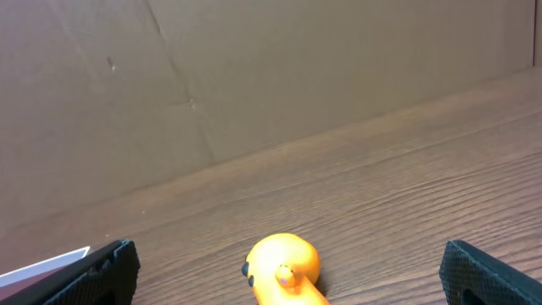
Estimate the distance that separates point (527, 2) and point (434, 134). (Unit: cm) Just the number. 32.9
Depth estimate for point (343, 292), please. (Unit: cm) Just the number. 30.2
I want to know how far point (42, 296) is from point (343, 292). (Unit: cm) Just the number. 28.2
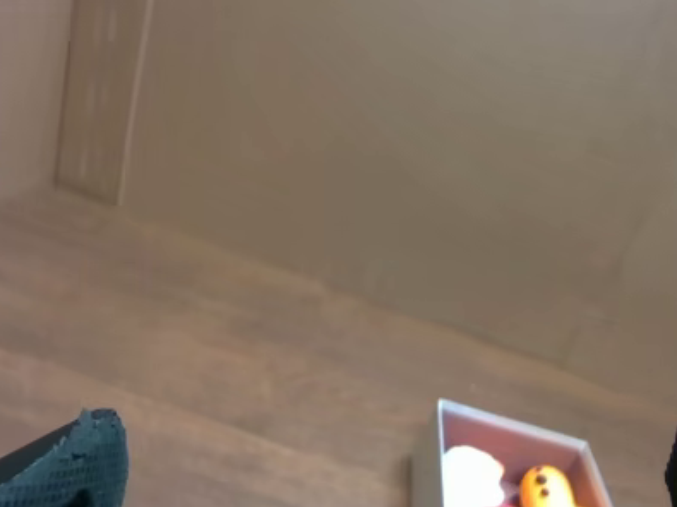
Estimate the distance that separates point (563, 384) and point (187, 387). (Unit: cm) Just the number. 60.5
Depth estimate for point (125, 321), please. (Unit: cm) Just the number. 74.1
I want to know how far point (400, 281) is from point (122, 197). (Unit: cm) Just the number. 48.2
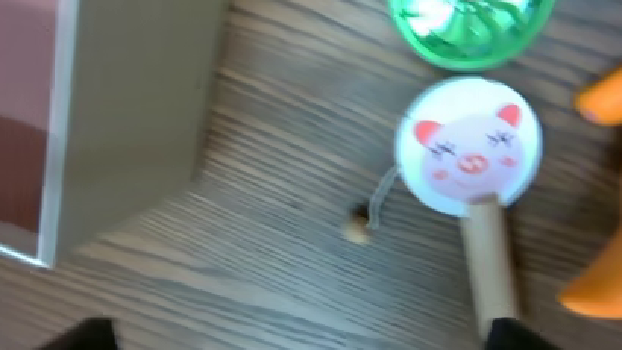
Estimate the distance that separates point (50, 214) and point (562, 9). (Unit: cm) Just the number. 17.7
Depth estimate for point (143, 221), please. (Unit: cm) Just the number. 24.0
I want to know how far point (143, 221) is from point (220, 2). (Unit: cm) Just the number. 11.3
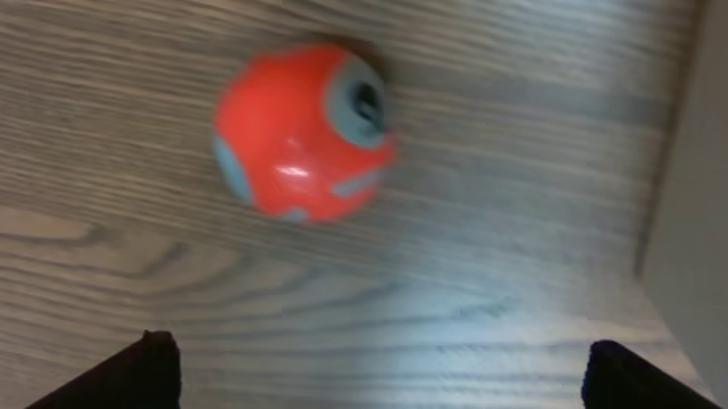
Estimate the distance that separates point (83, 107) and point (598, 222). (Unit: cm) Just the number. 21.4
Depth estimate for point (83, 107), please. (Unit: cm) Just the number. 21.6
I want to know how far point (584, 162) is from point (628, 354). (Unit: cm) Just the number. 11.9
